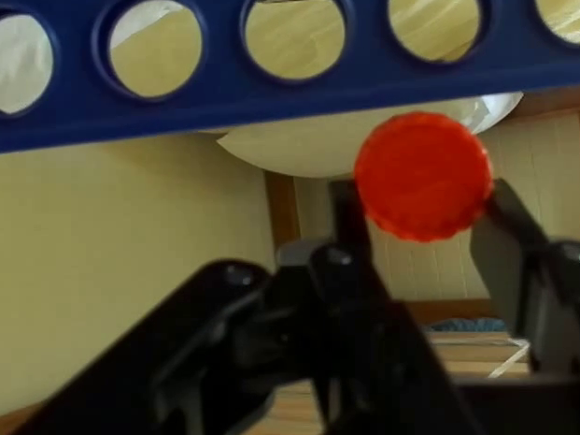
| the orange chip near (421, 169) z-depth | 16 cm |
| the orange chip near (421, 169) span across | 3 cm |
